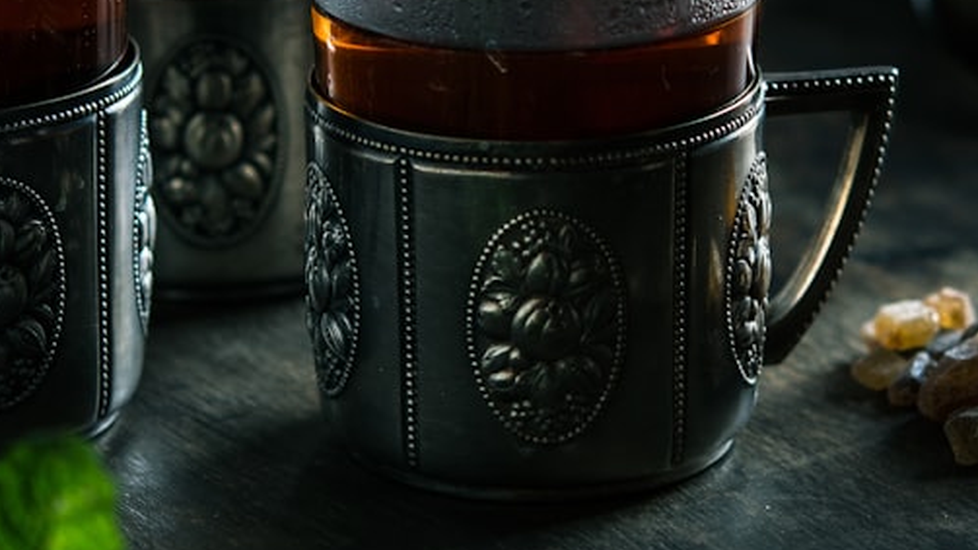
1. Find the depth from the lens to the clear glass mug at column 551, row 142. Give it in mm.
593
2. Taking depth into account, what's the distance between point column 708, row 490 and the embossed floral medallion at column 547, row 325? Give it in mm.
44
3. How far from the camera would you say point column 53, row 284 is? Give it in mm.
618
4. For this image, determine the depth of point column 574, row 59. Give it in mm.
589
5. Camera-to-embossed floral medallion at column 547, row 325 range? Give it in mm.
601
